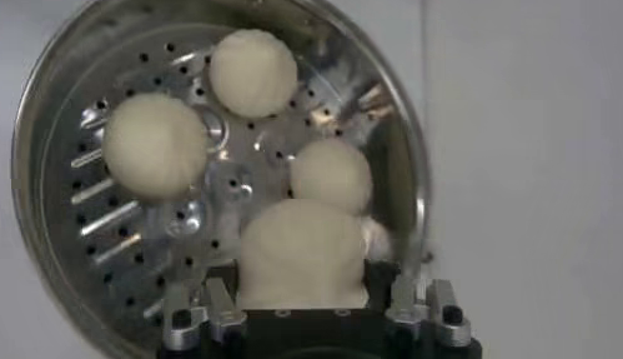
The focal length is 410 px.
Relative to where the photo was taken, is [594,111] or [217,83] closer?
[217,83]

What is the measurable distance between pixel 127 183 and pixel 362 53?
0.215 meters

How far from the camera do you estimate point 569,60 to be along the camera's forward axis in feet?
1.636

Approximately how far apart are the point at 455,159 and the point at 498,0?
0.232 meters

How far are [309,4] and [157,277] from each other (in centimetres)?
24.2

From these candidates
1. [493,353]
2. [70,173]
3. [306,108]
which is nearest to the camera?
[70,173]

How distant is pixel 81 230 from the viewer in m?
0.281

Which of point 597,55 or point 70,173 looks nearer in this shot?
point 70,173

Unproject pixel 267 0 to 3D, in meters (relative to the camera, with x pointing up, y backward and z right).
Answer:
(0.143, -0.327, -0.036)

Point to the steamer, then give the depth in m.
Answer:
[50,101], 0.255 m

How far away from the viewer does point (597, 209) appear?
44.9 centimetres

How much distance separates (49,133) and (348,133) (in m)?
0.244

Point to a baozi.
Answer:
(300, 252)

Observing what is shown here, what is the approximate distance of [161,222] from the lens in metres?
0.307

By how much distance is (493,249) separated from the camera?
53.9cm

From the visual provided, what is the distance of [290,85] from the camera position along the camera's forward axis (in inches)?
13.52

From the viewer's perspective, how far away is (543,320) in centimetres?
47.0

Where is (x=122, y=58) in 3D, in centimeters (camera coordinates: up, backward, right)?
(9.7, -31.9, -15.2)

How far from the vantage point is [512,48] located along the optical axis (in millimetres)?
568
